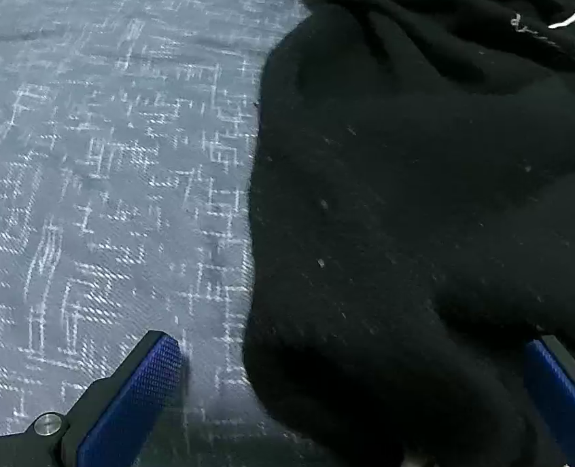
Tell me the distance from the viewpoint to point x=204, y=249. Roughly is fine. It's roughly 0.15 meters from the lens.
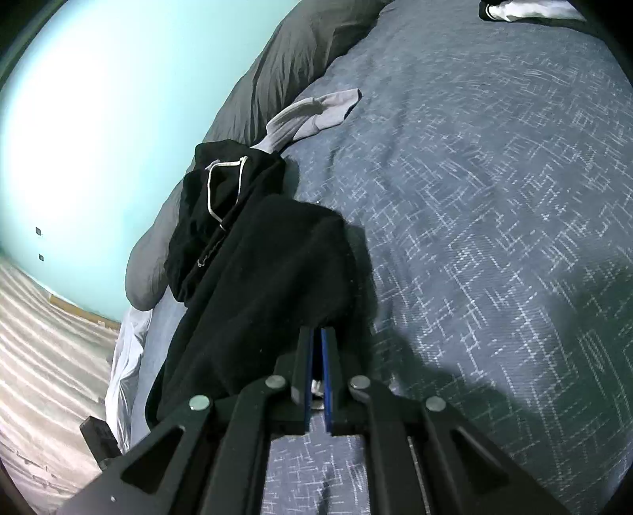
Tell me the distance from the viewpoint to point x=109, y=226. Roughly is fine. It's roughly 1.06 meters from the lens.
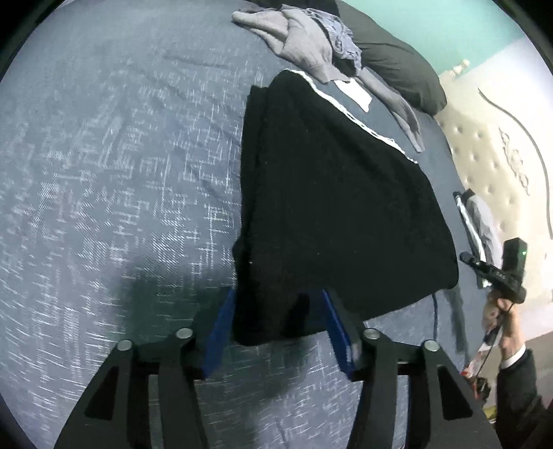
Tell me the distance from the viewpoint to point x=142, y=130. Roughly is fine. It's roughly 0.13 meters from the lens.
